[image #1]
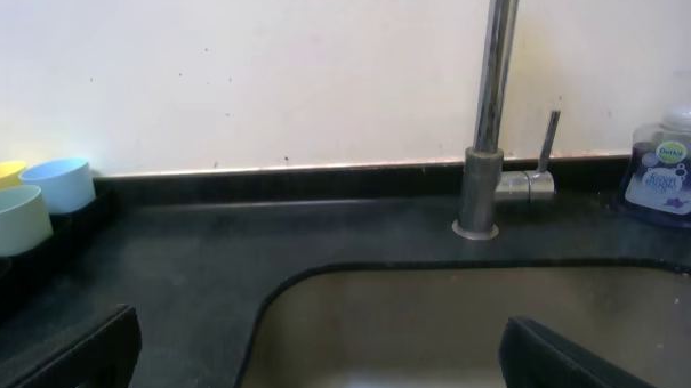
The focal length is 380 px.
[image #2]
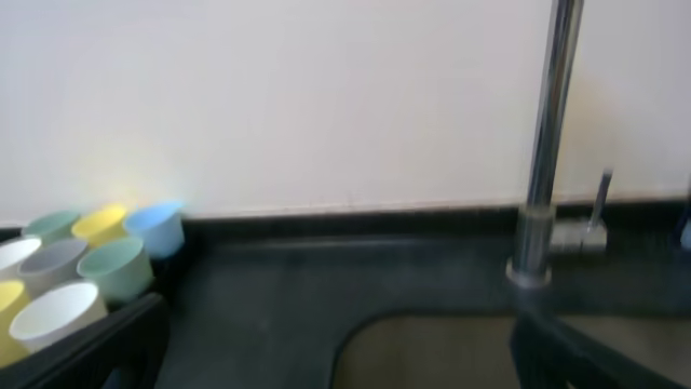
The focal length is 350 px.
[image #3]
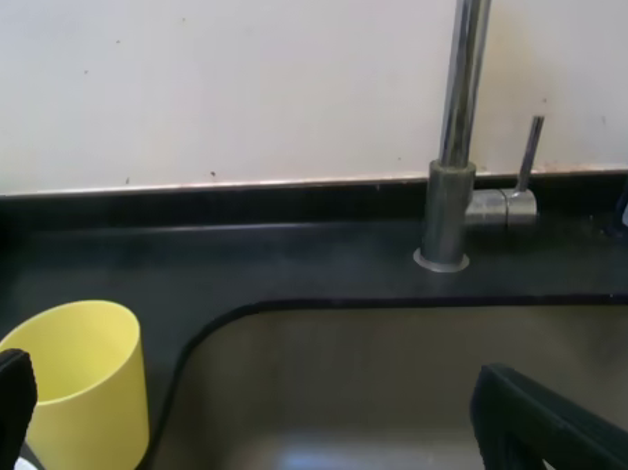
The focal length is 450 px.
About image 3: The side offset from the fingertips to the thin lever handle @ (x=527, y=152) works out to 8.3 inches to the right.
